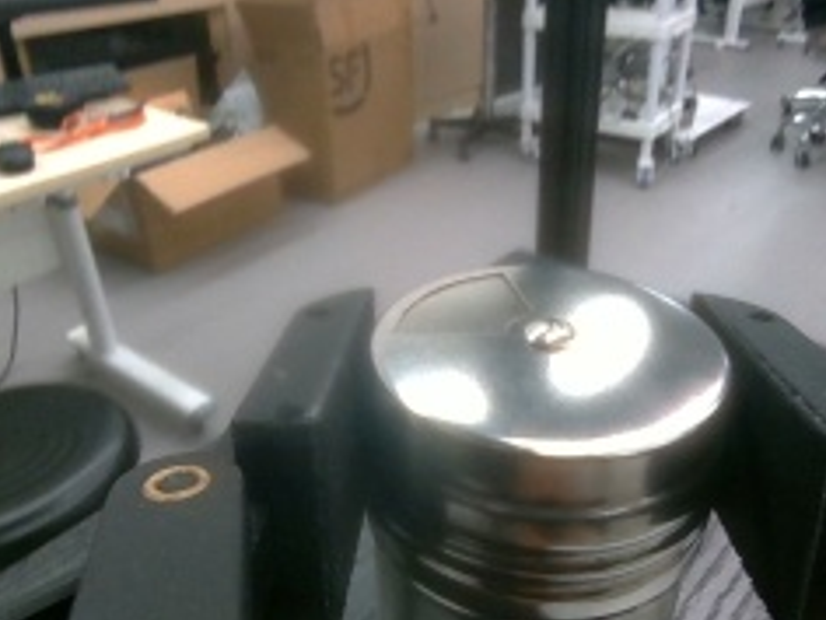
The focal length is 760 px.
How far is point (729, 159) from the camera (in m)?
2.92
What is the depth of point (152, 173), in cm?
204.0
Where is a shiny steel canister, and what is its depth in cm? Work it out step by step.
Pixel: (551, 369)
Endpoints: (376, 502), (701, 502)
Size in the image = 701 - 376 = 325 px
Real size ≈ 3.2 cm
Depth = focal length · real size / size in the image = 760 · 3.2 / 325 = 7.5 cm
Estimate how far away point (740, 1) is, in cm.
449.5
